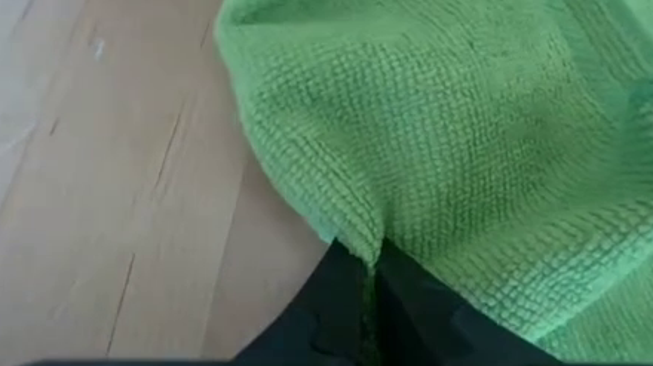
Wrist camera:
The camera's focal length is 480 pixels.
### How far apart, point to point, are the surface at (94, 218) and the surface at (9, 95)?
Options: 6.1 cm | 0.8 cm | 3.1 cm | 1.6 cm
3.1 cm

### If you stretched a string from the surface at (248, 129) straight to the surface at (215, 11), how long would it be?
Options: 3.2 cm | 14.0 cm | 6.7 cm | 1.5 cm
3.2 cm

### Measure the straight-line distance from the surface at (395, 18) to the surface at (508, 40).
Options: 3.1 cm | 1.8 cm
3.1 cm

